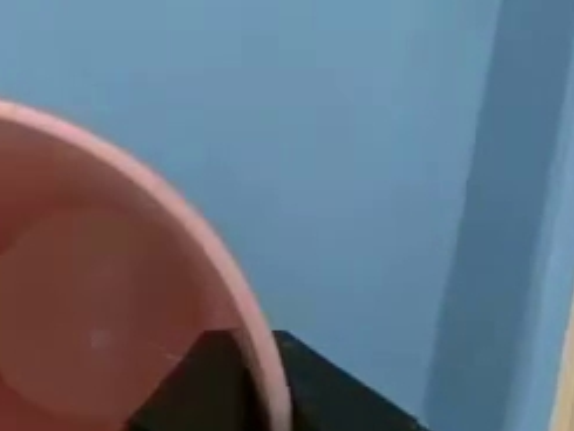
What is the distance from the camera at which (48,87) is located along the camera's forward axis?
0.611 feet

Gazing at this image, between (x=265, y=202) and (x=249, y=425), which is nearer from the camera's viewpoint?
(x=249, y=425)

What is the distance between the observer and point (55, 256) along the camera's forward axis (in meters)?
0.162

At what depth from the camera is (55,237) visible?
16.1 cm

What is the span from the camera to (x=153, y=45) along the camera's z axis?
0.622 ft

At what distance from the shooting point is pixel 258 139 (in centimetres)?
19.1

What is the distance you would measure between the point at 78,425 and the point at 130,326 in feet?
0.082

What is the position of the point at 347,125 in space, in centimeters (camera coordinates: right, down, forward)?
(1.4, -2.2, 19.4)

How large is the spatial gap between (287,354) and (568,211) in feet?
0.356

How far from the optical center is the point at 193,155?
189 millimetres

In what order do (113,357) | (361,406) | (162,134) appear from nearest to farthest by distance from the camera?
1. (361,406)
2. (113,357)
3. (162,134)

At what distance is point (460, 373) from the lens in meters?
0.192

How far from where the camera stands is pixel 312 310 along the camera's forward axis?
7.50 inches

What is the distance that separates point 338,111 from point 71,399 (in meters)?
0.094

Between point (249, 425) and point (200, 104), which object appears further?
point (200, 104)

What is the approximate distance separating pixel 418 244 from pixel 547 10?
6.3cm

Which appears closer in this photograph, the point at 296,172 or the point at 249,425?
the point at 249,425

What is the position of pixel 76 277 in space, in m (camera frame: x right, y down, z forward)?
(-0.047, 0.014, 0.164)

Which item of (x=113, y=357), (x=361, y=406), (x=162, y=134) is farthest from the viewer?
(x=162, y=134)

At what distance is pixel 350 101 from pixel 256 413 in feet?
0.396

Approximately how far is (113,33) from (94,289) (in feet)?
0.218

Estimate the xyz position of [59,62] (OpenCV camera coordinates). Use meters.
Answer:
(-0.057, -0.039, 0.187)

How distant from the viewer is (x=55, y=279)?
163 mm
